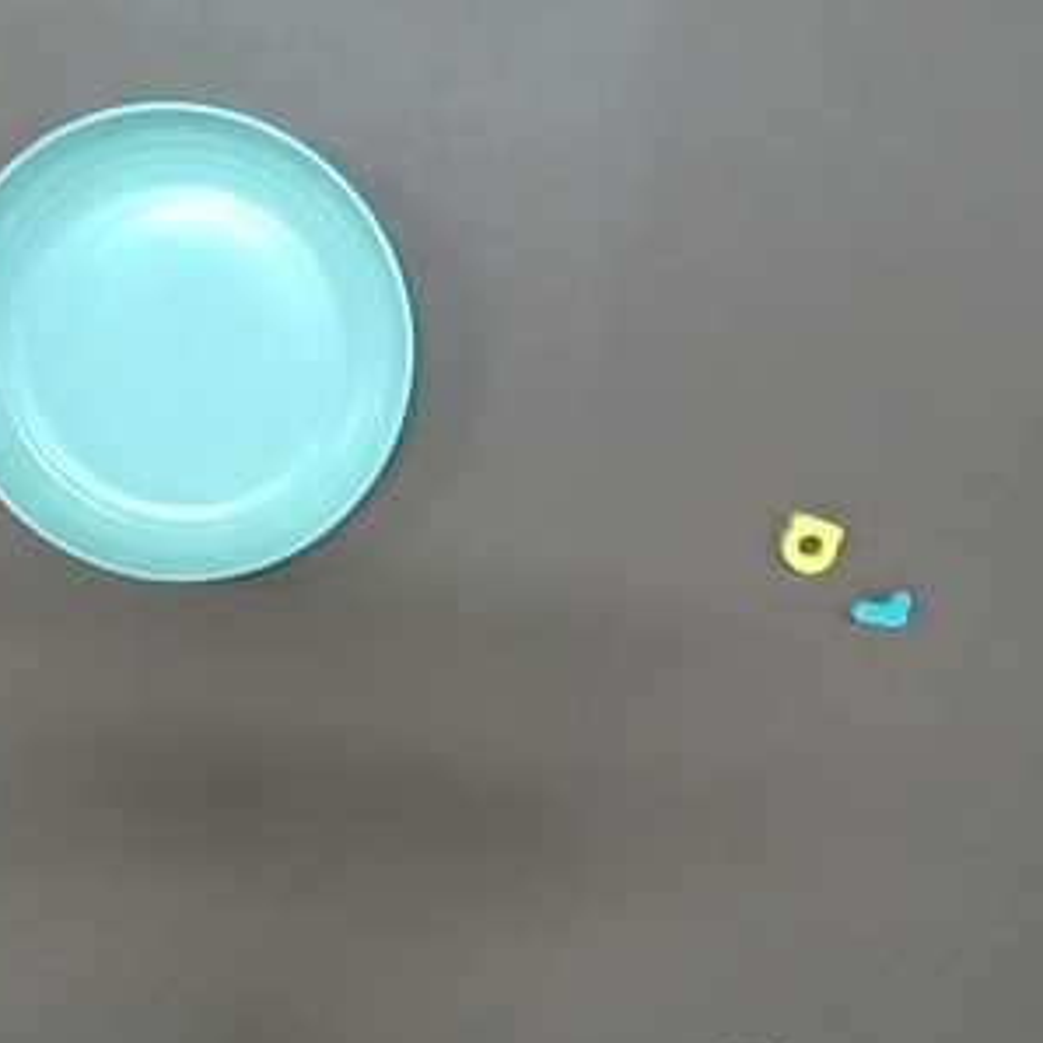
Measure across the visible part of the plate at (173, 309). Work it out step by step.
True span ≈ 19.7 cm
Edges: (175, 103), (175, 579)
Span in pixels = 579 - 103 = 476 px
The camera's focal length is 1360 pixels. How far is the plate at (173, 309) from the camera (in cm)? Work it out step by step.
Distance = focal length * true span / span in pixels = 1360 * 19.7 / 476 = 56.3 cm
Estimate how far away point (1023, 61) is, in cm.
57.3
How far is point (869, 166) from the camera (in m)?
0.58
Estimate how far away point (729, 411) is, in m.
0.60
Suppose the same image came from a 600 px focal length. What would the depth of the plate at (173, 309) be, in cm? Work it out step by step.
Distance = focal length * true span / span in pixels = 600 * 19.7 / 476 = 24.8 cm
